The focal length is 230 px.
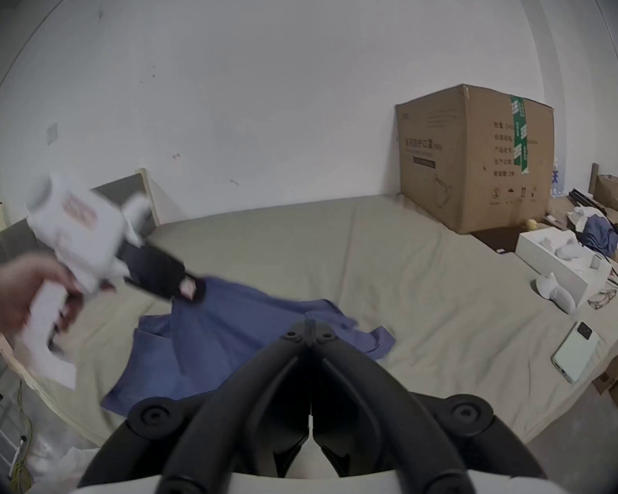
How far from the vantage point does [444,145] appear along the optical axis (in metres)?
0.654

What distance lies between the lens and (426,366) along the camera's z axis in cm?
29.4

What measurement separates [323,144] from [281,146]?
0.220 m

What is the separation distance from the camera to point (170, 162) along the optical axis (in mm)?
1107

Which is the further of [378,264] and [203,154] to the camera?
[203,154]

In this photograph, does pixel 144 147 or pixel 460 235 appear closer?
pixel 460 235

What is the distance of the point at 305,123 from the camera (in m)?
1.045

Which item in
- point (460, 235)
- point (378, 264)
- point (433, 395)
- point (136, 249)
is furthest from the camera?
point (460, 235)

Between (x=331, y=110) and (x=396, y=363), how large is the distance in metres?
1.130

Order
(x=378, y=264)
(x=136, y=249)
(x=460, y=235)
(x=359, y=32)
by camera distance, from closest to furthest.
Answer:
(x=136, y=249), (x=378, y=264), (x=460, y=235), (x=359, y=32)

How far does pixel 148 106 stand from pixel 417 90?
156.8cm

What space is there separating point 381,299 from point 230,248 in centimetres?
55.1

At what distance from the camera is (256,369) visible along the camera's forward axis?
0.071m

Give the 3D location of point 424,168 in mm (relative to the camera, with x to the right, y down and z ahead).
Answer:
(503, -334, 855)

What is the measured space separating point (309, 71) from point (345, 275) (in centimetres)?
103.2

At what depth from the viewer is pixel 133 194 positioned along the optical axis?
1.009 m

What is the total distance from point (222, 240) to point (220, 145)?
591 mm

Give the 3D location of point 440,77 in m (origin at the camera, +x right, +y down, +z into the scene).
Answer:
(0.747, -0.935, 0.877)

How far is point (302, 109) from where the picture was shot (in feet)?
3.317

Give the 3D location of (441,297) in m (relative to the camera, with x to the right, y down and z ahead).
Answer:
(0.281, 0.113, 0.422)

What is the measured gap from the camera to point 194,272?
64.3 cm

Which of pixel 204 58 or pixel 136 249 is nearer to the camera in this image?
pixel 136 249

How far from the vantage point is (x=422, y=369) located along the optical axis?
0.957 feet
